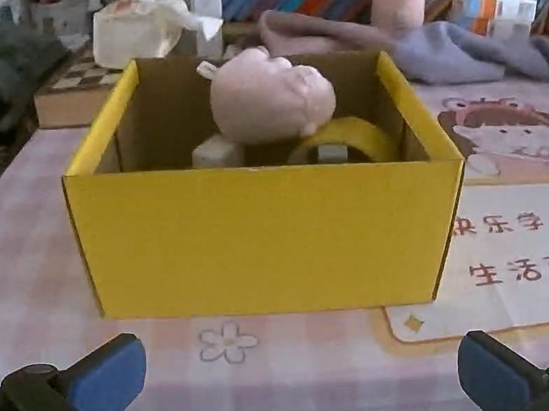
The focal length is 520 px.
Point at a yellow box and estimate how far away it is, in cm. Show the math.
Position in the image: (172, 239)
Edge pixels: (64, 190), (461, 178)
Size in pixels = sqrt((461 - 64)**2 + (190 - 178)**2) = 397 px
Actual size ~ 23.7 cm
Depth = focal length * actual size / size in pixels = 520 * 23.7 / 397 = 31.0 cm
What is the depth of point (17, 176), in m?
0.495
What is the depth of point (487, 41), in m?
0.735
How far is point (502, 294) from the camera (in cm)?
37.3
